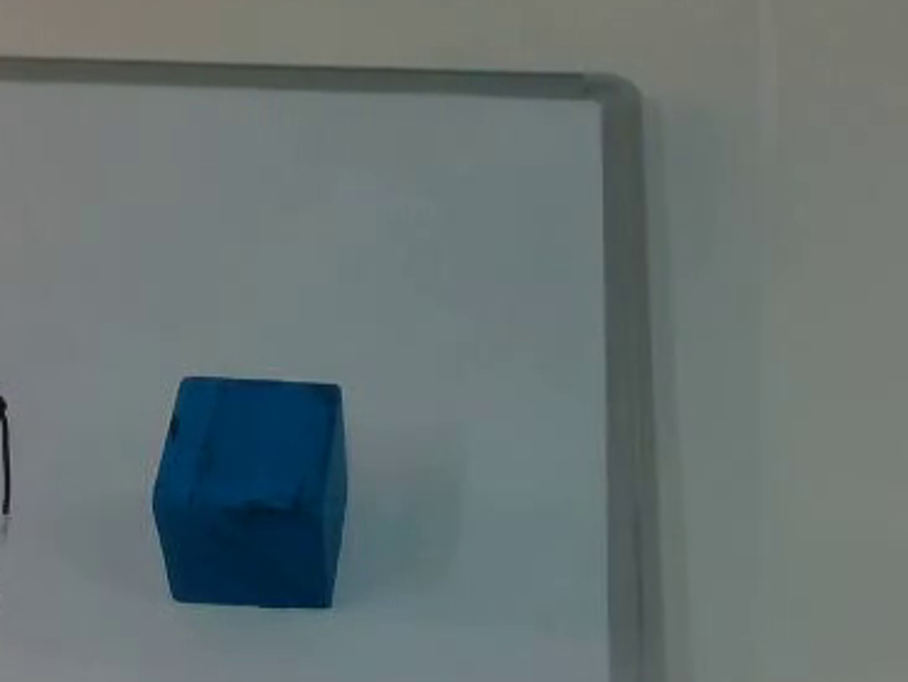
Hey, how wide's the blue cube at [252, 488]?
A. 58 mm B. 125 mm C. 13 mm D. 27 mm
A. 58 mm
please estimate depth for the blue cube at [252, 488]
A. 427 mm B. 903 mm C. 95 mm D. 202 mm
A. 427 mm
